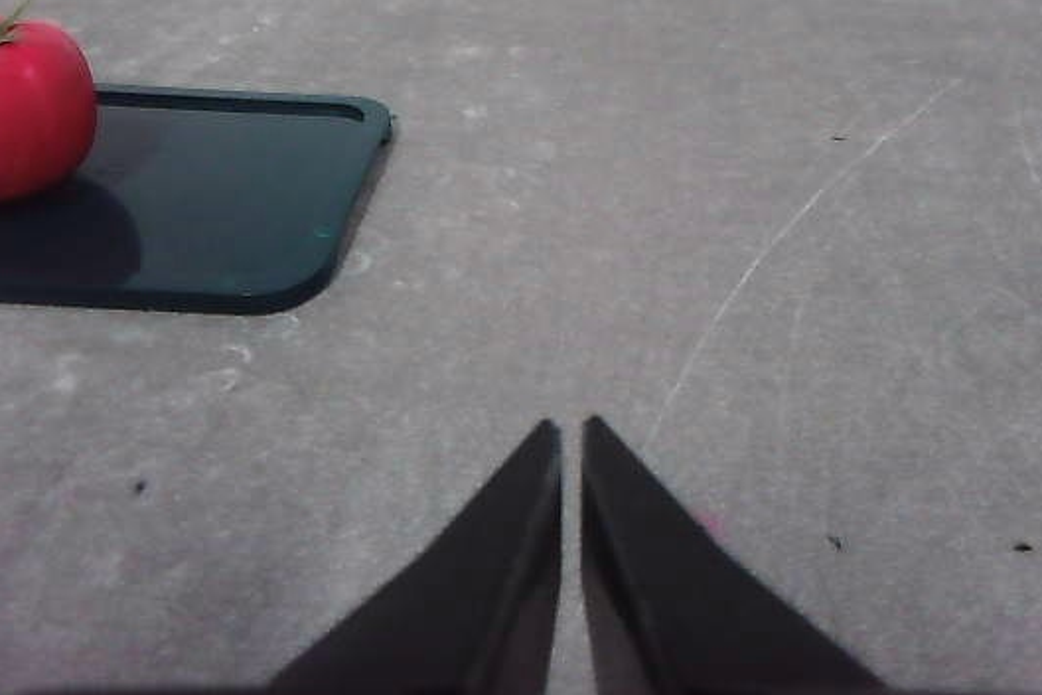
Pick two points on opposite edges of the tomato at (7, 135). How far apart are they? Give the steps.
Actual span ~ 7.1 cm
Opposite edges: (7, 18), (7, 200)
Span in the image = 200 - 18 = 182 px
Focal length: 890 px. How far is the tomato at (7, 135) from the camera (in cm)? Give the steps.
Distance from the camera = focal length * actual span / span in the image = 890 * 7.1 / 182 = 34.7 cm
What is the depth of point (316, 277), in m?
0.326
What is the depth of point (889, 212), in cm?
39.4
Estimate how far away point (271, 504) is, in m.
0.250
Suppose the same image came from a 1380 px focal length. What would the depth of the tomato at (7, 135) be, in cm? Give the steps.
Distance from the camera = focal length * actual span / span in the image = 1380 * 7.1 / 182 = 53.8 cm
